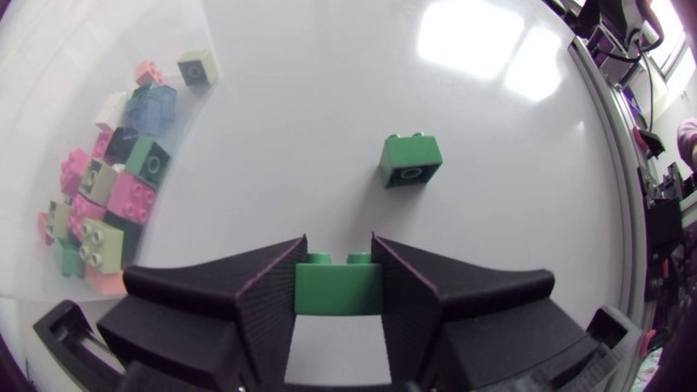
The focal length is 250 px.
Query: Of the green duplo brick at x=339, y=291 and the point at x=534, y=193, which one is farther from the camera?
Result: The point at x=534, y=193.
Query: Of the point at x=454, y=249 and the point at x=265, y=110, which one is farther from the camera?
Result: The point at x=265, y=110.
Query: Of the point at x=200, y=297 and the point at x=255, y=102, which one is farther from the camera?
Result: The point at x=255, y=102.
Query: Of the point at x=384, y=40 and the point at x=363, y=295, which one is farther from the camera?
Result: The point at x=384, y=40.
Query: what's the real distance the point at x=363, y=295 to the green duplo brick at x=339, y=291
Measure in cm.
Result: Around 0.9 cm.
